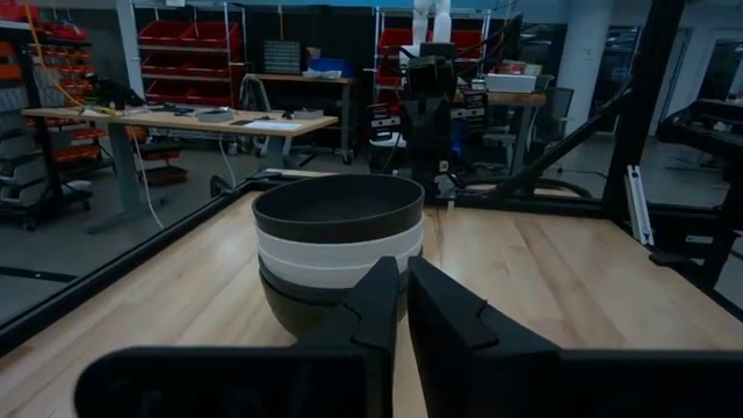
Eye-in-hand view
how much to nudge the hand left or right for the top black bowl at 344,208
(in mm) 42 to the left
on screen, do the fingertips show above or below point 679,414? above
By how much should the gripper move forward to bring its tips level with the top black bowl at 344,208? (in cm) 27.8
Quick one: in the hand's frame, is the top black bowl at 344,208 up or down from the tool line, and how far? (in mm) 76 down
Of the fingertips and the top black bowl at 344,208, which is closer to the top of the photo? the top black bowl at 344,208
